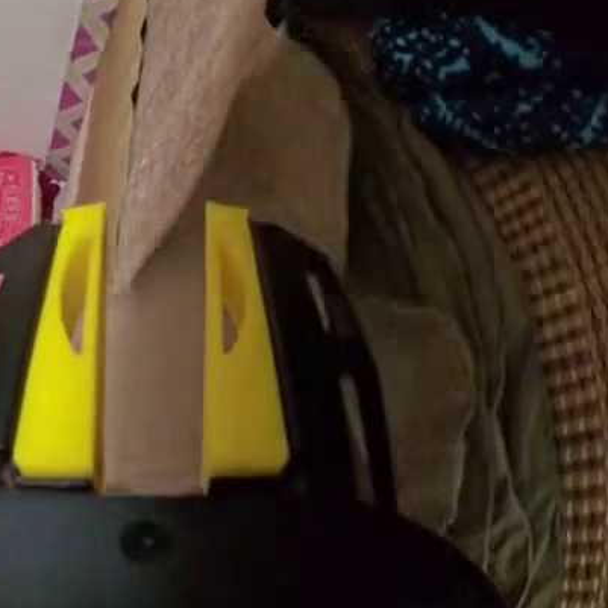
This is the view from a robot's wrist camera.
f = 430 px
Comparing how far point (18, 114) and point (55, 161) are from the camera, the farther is point (55, 161).
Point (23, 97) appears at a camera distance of 2.08 metres.
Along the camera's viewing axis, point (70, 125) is 2.34 metres out.
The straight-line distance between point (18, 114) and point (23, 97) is 0.18 metres.
